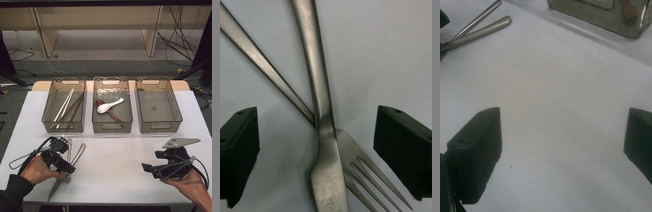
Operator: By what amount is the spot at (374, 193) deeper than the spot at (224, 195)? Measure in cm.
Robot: approx. 7.1 cm
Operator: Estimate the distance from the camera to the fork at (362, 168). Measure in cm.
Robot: approx. 13.1 cm
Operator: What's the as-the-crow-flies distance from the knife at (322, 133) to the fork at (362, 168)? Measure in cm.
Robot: approx. 3.9 cm
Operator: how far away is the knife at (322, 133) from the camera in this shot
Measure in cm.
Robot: approx. 11.7 cm
